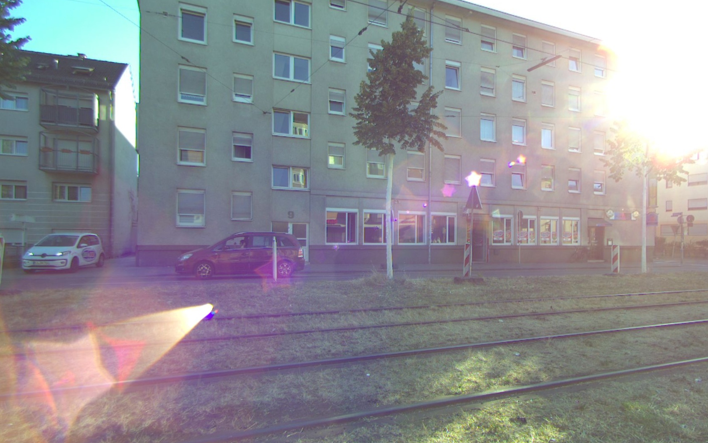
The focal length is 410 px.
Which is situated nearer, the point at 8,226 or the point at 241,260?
the point at 241,260

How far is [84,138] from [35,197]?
16.7ft

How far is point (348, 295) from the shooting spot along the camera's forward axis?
362 inches

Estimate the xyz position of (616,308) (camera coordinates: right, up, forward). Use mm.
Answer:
(5394, -1711, 8335)

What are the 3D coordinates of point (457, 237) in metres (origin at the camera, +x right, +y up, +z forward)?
(6.19, -0.91, 24.59)

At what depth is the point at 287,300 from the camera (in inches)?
336

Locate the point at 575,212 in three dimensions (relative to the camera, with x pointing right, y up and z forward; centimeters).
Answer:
(1541, 63, 2849)

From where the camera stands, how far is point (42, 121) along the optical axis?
28423mm

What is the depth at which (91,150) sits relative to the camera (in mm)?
29377

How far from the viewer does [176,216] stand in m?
18.9

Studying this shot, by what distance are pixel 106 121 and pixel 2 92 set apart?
24687mm

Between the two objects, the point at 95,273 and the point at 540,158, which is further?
the point at 540,158

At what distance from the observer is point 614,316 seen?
7.39 metres

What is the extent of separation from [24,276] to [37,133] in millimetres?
19955

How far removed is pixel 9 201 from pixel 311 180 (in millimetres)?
22452

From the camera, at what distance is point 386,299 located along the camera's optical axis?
9188 mm

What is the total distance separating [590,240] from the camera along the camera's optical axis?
29255 millimetres

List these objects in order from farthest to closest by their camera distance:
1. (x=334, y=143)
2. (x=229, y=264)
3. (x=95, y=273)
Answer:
(x=334, y=143), (x=95, y=273), (x=229, y=264)

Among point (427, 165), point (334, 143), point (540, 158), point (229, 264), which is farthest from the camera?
point (540, 158)

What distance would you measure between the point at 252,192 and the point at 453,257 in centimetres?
1220

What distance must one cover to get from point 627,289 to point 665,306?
8.69 ft

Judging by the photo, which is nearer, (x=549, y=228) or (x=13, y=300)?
(x=13, y=300)

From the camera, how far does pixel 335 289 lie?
32.0 ft
